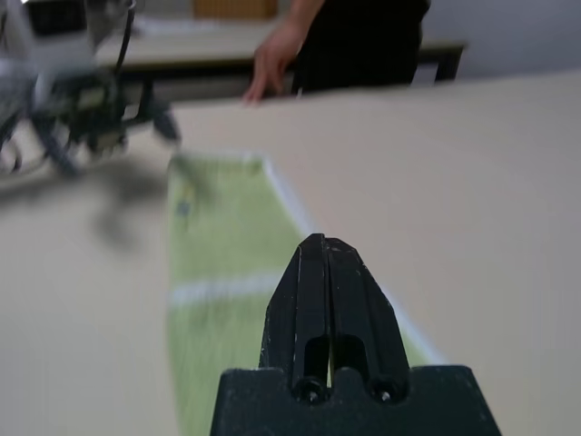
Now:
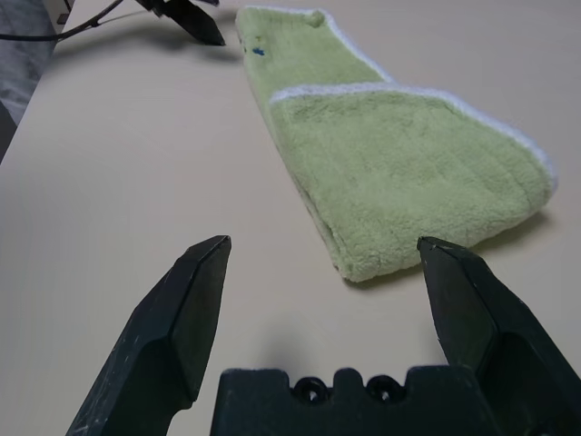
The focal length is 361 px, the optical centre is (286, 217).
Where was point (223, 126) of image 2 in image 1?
[119, 314]
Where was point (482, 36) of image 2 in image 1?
[423, 186]
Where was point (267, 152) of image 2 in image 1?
[161, 359]
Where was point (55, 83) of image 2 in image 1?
out of view
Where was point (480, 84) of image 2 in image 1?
[420, 250]
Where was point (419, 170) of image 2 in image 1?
hidden
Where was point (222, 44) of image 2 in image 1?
[151, 192]
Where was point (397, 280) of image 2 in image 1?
out of view
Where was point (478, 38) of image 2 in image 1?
[419, 189]
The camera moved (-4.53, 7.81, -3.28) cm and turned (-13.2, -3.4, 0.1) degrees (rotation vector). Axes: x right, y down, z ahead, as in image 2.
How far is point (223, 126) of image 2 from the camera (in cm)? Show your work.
In image 1: (119, 314)
Lens distortion: small
With the camera's turn undone = (119, 314) rotated by (13.2, 3.4, -0.1) degrees = (150, 228)
Parallax in y = 228 - 126 = 102 px
Pixels from centre = 228 - 217 = 11 px
Depth = (focal length * move down - pixels from centre * move ahead) / parallax = (361 * 7.81 - 11 * (-3.28)) / 102 = (2819.41 - (-36.08)) / 102 = 2855.49 / 102 = 28.0 cm
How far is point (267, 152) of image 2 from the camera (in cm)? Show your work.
In image 1: (161, 359)
Lens distortion: small
With the camera's turn undone = (161, 359) rotated by (13.2, 3.4, -0.1) degrees = (191, 268)
Parallax in y = 268 - 152 = 116 px
Pixels from centre = 268 - 217 = 51 px
Depth = (focal length * move down - pixels from centre * move ahead) / parallax = (361 * 7.81 - 51 * (-3.28)) / 116 = (2819.41 - (-167.28)) / 116 = 2986.69 / 116 = 25.7 cm
